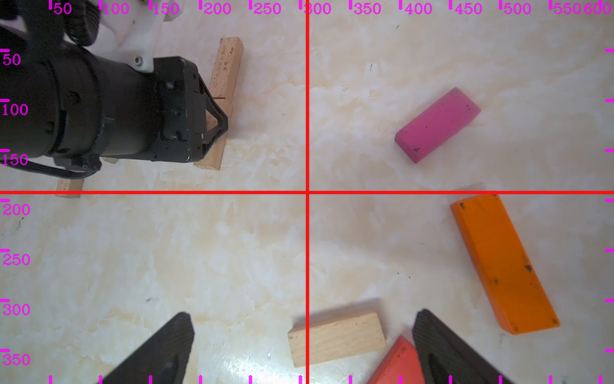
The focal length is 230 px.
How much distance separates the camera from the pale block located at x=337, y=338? about 18.1 centimeters
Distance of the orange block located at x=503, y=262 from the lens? about 16.7 centimeters
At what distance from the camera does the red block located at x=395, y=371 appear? about 16.7 centimeters
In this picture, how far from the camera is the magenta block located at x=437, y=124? about 19.6 centimeters
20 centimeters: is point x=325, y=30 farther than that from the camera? yes
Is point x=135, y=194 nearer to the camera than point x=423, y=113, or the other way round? point x=423, y=113
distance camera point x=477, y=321 about 17.4 centimeters
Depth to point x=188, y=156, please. about 15.4 centimeters
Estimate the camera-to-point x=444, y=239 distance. about 19.0 centimeters
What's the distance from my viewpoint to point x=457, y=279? about 18.2 centimeters
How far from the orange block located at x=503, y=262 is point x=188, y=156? about 23.1 centimeters
